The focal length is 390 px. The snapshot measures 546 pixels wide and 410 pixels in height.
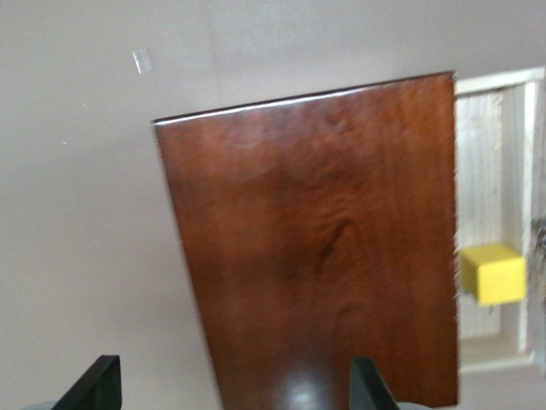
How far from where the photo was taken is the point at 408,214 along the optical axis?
0.355 m

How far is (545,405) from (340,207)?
1.989 feet

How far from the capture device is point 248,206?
13.98 inches

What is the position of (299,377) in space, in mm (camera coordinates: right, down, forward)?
(28, 181, 405)

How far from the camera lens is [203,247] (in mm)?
367

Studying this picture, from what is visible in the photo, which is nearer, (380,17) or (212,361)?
(212,361)

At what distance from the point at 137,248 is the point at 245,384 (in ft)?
0.933

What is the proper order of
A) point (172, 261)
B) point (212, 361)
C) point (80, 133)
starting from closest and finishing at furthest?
point (212, 361) < point (80, 133) < point (172, 261)

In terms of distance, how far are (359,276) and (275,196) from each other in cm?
11.2

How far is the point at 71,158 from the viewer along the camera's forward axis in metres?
0.555

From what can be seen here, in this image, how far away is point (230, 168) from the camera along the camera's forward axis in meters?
0.346

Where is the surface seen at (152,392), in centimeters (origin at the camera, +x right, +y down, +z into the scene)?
(-21.1, 32.8, 66.3)

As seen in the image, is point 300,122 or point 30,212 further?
point 30,212

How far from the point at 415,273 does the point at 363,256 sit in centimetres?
5.3

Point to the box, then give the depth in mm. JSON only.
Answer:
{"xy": [318, 253], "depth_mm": 367}

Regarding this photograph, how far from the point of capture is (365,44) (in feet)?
1.679

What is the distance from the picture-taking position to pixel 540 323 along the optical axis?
434 millimetres

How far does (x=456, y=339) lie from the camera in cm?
39.0
